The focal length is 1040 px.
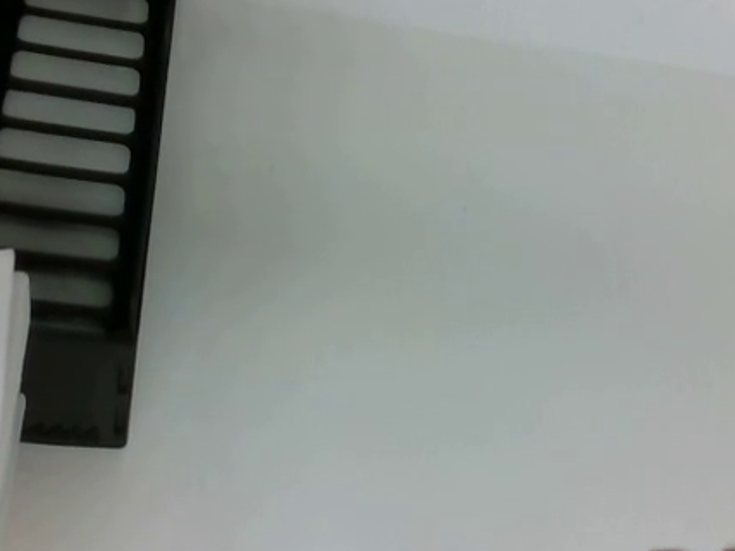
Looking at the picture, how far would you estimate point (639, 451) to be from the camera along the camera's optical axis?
477 mm

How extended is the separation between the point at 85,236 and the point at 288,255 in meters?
0.09

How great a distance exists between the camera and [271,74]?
546 mm

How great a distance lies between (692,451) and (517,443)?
8.4cm

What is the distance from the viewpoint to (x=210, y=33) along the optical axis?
0.55 meters

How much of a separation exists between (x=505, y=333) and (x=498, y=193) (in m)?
0.08

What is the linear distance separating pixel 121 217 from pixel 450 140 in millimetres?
178

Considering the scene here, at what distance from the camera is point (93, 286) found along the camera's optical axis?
1.484 feet

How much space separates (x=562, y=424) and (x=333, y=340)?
0.11m

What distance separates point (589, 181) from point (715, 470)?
6.39 inches

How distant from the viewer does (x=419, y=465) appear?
1.466ft

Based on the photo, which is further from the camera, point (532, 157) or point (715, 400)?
point (532, 157)

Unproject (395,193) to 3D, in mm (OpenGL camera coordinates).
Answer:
(14, 40, -523)

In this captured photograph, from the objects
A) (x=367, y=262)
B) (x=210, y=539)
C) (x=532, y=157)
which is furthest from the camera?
(x=532, y=157)

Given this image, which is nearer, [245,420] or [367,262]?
[245,420]

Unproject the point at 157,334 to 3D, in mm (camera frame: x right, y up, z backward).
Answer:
(-92, -26, -451)

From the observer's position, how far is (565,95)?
586mm

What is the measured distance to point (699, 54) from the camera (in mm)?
612

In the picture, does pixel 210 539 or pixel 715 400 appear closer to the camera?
pixel 210 539

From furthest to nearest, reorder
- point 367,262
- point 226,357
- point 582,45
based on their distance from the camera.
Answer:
point 582,45 > point 367,262 > point 226,357

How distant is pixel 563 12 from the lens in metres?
0.59

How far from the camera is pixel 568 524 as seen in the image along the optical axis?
44.9 centimetres

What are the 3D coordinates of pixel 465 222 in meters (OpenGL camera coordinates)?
(0.048, 0.026, -0.524)
